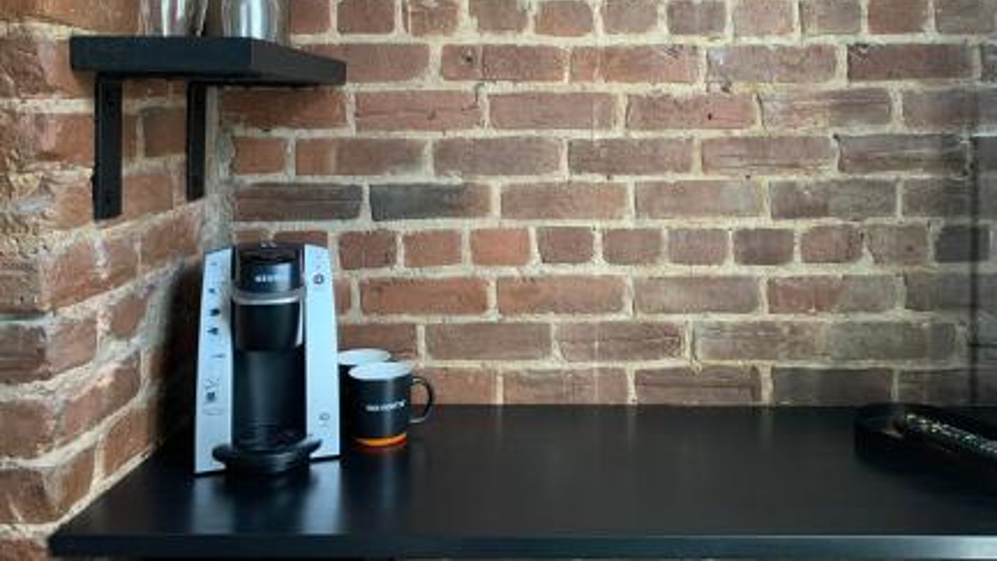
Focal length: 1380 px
sensor-to-remote control distance: 6 ft
the remote control at (x=968, y=442) → the coffee maker at (x=266, y=358) length: 3 ft
the coffee maker at (x=266, y=358) longest dimension: 1 ft
camera depth of the black tray at (x=963, y=467): 6 ft
